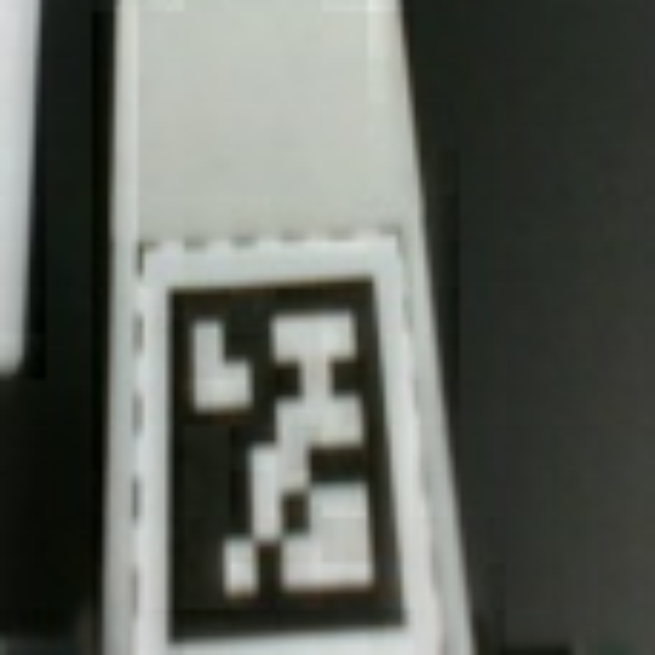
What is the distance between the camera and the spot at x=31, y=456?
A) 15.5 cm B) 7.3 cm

A

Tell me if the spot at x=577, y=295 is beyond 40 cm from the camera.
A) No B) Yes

A

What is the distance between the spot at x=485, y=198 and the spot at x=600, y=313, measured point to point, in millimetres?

23 mm

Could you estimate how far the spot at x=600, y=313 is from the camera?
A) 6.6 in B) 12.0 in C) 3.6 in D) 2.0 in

A

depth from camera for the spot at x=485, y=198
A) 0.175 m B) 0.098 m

A

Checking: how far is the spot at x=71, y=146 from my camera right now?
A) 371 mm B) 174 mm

B

